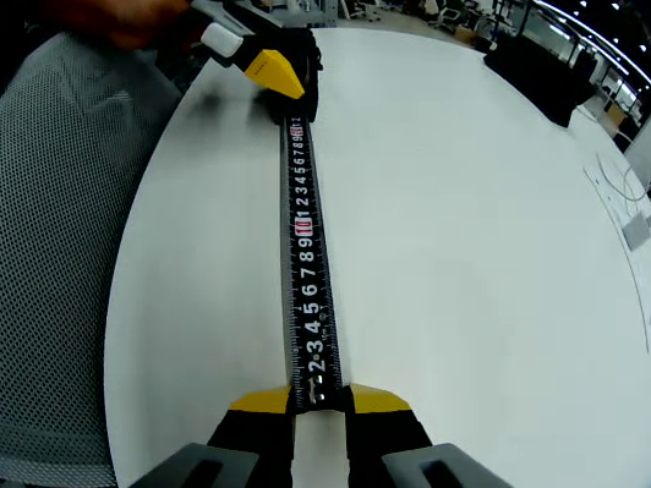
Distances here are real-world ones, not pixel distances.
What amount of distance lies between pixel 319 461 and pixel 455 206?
19.3 cm

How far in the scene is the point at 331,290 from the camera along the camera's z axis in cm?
13.6

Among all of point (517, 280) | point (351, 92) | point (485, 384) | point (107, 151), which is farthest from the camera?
point (351, 92)

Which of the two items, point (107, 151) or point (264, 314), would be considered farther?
point (107, 151)

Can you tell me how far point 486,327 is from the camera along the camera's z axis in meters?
0.137

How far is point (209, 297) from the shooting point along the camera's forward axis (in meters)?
0.143

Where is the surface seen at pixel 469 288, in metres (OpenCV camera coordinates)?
(0.094, 0.027, 0.149)

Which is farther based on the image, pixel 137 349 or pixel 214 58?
pixel 214 58

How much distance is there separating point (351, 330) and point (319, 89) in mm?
256

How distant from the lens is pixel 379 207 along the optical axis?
0.177 m

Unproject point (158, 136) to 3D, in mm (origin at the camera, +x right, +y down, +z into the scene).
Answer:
(-193, -132, 241)

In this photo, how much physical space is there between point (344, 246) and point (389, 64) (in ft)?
1.065

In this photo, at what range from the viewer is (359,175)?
192 mm

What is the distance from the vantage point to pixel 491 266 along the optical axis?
15.7cm

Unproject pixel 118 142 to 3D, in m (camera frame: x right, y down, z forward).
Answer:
(-0.207, -0.110, 0.187)

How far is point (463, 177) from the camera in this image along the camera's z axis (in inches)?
7.76

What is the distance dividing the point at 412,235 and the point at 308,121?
0.131 metres

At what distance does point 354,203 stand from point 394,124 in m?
0.113

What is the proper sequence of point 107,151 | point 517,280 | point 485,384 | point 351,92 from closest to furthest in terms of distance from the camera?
point 485,384 < point 517,280 < point 107,151 < point 351,92

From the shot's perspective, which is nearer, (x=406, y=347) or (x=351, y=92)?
(x=406, y=347)

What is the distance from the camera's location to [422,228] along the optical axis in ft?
0.558

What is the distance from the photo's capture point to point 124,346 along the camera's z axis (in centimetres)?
12.4

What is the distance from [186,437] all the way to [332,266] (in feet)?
0.449
